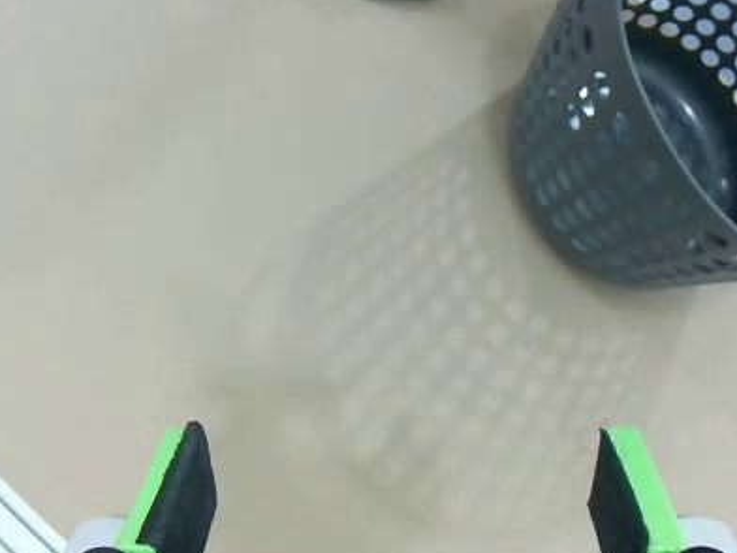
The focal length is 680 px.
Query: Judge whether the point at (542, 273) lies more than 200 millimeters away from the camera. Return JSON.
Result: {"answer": true}
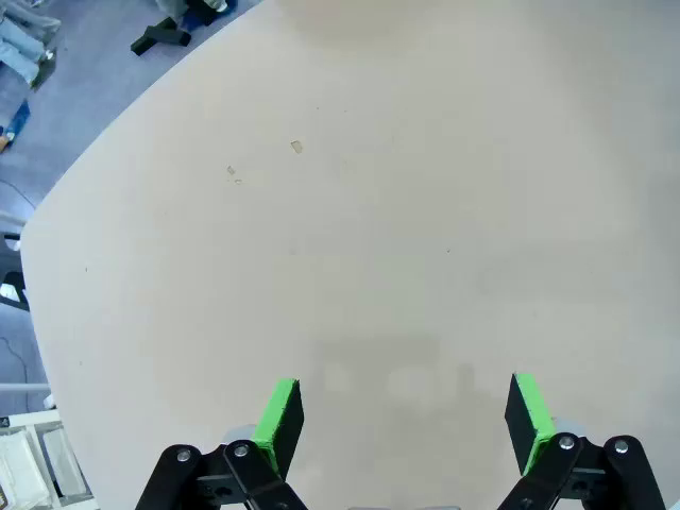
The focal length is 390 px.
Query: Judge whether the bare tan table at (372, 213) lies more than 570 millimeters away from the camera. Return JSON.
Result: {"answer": false}
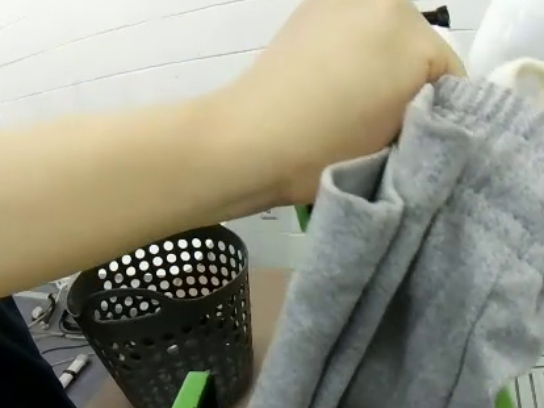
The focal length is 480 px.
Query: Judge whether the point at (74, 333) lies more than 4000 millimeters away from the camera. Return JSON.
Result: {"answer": false}
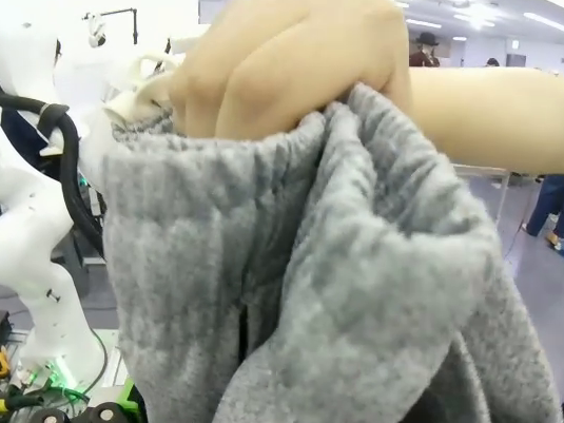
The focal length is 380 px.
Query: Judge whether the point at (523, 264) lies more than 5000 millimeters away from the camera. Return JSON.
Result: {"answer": false}
